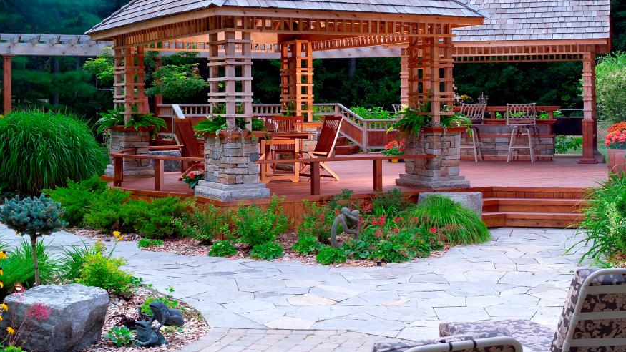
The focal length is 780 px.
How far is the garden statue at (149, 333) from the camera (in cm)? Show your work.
Edge pixels: (135, 341), (167, 341)
Actual span ≈ 23.9 cm
Apparent span = 167 − 135 = 32 px
Depth = focal length × actual span ÷ apparent span = 780 × 23.9 ÷ 32 = 582.6 cm
